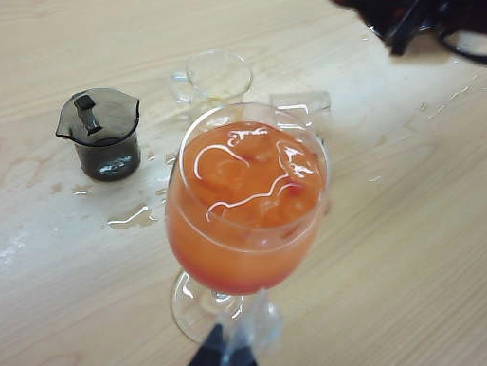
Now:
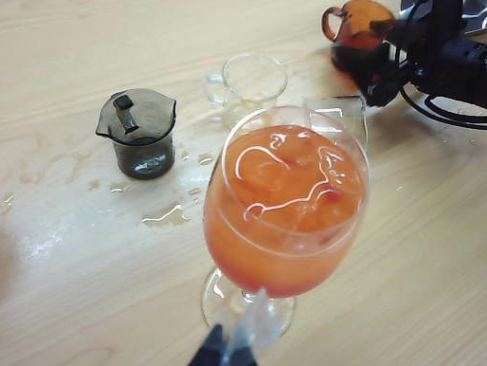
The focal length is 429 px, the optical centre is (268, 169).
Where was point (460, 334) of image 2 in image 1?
[428, 322]
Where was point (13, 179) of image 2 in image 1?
out of view
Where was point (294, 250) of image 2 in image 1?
[257, 246]
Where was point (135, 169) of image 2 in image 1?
[99, 171]
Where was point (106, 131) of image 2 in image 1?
[67, 132]
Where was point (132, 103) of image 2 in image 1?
[94, 103]
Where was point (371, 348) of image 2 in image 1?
[342, 340]
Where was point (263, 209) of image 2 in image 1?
[225, 207]
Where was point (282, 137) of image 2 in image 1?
[241, 134]
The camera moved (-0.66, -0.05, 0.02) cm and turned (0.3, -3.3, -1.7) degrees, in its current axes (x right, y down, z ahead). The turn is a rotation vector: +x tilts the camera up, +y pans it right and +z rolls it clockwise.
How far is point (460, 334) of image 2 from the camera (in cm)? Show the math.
In image 1: (428, 322)
Lens distortion: small
Without the rotation = (428, 322) rotated by (-0.3, 3.3, 1.7) degrees = (452, 333)
Shift in x = 452 - 460 = -8 px, too small to triangulate
Depth by eye ≈ 35.7 cm
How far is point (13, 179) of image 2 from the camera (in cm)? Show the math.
In image 1: out of view, so can't triangulate
Depth by eye ≈ 37.3 cm
